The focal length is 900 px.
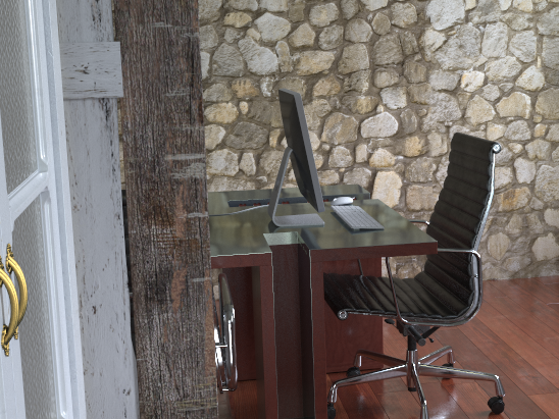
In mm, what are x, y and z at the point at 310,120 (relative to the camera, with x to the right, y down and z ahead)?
(171, -486, 4926)

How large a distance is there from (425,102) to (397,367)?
6.58ft

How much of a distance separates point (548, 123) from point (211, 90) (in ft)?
6.31

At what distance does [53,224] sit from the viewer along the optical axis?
155 cm

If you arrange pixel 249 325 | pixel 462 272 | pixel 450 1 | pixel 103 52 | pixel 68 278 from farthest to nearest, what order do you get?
pixel 450 1 → pixel 249 325 → pixel 462 272 → pixel 103 52 → pixel 68 278

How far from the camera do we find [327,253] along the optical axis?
289 centimetres

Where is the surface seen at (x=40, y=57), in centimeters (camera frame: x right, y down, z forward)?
(-39, -25, 150)

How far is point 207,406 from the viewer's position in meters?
2.12

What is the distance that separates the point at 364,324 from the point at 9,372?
281cm

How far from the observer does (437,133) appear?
5022 mm

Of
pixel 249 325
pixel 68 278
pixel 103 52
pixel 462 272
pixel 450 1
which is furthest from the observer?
pixel 450 1

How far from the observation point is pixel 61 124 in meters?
1.64

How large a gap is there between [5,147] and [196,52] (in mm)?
795

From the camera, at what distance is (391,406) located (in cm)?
347

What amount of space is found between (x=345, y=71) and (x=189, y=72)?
3.02m

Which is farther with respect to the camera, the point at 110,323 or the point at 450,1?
the point at 450,1

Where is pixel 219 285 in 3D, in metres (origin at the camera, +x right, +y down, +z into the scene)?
(-0.18, 0.23, 2.71)

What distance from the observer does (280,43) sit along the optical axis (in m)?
4.84

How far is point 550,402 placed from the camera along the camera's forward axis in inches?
135

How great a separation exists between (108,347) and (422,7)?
3372mm

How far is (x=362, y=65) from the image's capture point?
16.1 feet

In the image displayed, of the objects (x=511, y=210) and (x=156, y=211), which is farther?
(x=511, y=210)
